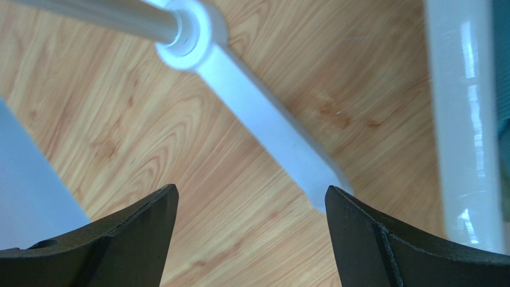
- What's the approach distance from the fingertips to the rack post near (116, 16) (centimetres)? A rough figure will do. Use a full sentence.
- In the gripper's forward direction, the gap from the tips to the rack post near (116, 16) measures 9 centimetres.
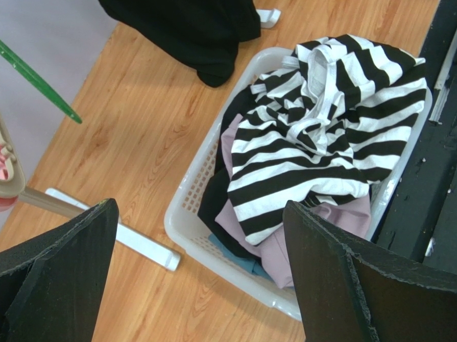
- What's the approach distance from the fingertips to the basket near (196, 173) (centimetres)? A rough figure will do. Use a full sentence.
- In the gripper's forward direction, the gap from the tips to the basket near (196, 173) measures 24 centimetres.
